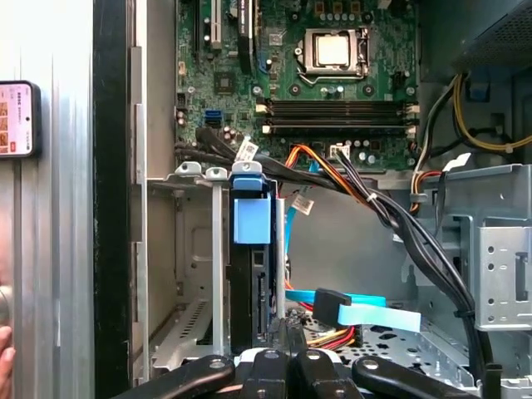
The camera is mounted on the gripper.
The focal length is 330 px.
**Tell me how wide the processor socket at x=327, y=51 is. Give it in centimetres. Just the number.**
4.4

**Along its longest axis, how long is the processor socket at x=327, y=51? Give it in centimetres. Just the number.**
7.4

